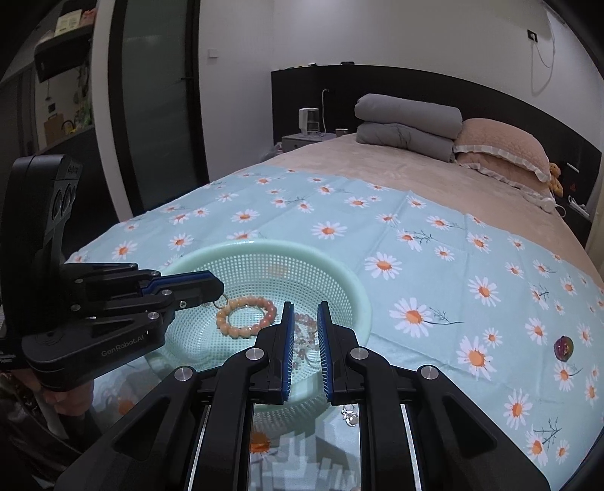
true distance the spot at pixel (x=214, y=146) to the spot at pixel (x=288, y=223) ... 1.59 meters
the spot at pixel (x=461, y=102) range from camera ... 1.04 meters
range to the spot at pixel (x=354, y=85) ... 1.42 meters
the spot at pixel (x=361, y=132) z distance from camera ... 1.23 meters
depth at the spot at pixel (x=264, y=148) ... 2.08 meters
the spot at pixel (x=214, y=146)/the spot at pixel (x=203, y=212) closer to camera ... the spot at pixel (x=203, y=212)
